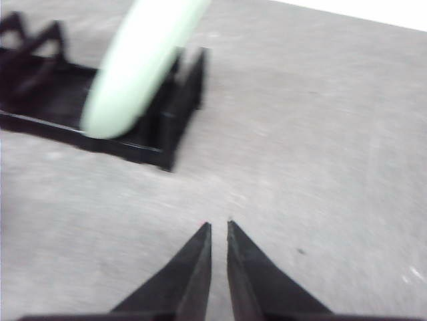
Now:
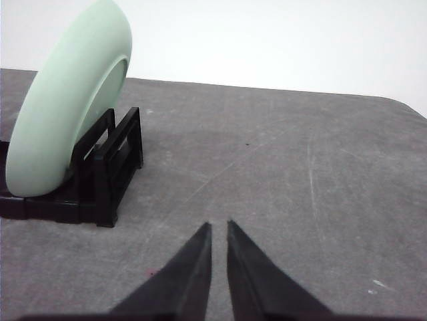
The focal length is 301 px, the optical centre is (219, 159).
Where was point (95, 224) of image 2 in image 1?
[156, 166]
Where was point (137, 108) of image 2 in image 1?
[202, 49]
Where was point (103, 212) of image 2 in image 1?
[165, 159]
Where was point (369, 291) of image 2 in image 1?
[403, 279]
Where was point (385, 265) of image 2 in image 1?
[426, 256]
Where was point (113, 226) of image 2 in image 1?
[172, 171]
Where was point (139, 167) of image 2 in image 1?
[198, 108]
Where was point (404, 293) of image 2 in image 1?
out of view
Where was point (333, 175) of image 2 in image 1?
[399, 145]
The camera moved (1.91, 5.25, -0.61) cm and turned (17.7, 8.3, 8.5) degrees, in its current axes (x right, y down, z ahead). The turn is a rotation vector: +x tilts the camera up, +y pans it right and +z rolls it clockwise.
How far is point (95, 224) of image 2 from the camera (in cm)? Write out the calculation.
Match in image 1: (156, 166)
Lens distortion: small
With the camera's turn undone = (156, 166) rotated by (-17.7, -8.3, -8.5) degrees = (112, 279)
Disparity in y = 279 − 224 = 55 px
Pixels from centre = 279 − 159 = 120 px
Depth = (focal length × move down − pixels from centre × move ahead) ÷ disparity = (301 × 5.25 − 120 × (-0.61)) ÷ 55 = (1580.25 − (-73.2)) ÷ 55 = 1653.45 ÷ 55 = 30.1 cm
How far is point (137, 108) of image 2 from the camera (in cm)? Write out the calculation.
Match in image 1: (202, 49)
Lens distortion: small
With the camera's turn undone = (202, 49) rotated by (-17.7, -8.3, -8.5) degrees = (151, 152)
Disparity in y = 152 − 108 = 44 px
Pixels from centre = 152 − 159 = -7 px
Depth = (focal length × move down − pixels from centre × move ahead) ÷ disparity = (301 × 5.25 − (-7) × (-0.61)) ÷ 44 = (1580.25 − 4.27) ÷ 44 = 1575.98 ÷ 44 = 35.8 cm
